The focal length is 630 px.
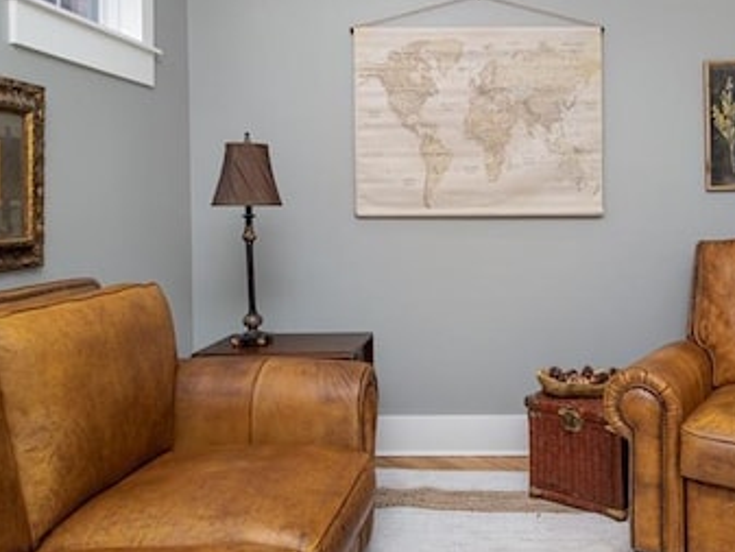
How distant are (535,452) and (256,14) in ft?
7.52

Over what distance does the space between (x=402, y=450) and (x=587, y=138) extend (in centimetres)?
167

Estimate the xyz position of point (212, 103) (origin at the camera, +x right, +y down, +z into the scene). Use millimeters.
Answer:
(-688, -808, 3057)

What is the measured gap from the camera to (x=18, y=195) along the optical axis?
2.12 meters

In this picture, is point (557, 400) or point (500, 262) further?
point (500, 262)

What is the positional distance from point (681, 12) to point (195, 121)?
7.53 ft

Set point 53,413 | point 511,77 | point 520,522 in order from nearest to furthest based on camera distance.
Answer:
point 53,413
point 520,522
point 511,77

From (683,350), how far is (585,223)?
2.72ft

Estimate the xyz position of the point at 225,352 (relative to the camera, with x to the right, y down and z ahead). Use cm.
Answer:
(-51, 28, 259)

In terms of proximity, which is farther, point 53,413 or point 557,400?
point 557,400

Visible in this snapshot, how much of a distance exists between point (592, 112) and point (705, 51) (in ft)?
1.95

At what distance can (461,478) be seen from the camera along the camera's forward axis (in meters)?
2.71

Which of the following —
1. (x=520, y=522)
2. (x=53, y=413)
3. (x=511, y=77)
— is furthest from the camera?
(x=511, y=77)

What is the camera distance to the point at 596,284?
2780mm

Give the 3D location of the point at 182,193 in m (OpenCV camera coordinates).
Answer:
(-0.80, -0.39, 3.04)

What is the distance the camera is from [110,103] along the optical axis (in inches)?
99.2

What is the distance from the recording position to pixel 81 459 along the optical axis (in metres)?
1.66

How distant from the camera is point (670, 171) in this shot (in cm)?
265

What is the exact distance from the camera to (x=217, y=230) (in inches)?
123

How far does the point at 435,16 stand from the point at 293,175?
0.98 meters

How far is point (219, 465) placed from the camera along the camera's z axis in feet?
5.89

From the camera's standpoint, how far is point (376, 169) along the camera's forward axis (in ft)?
9.50

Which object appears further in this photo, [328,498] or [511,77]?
[511,77]
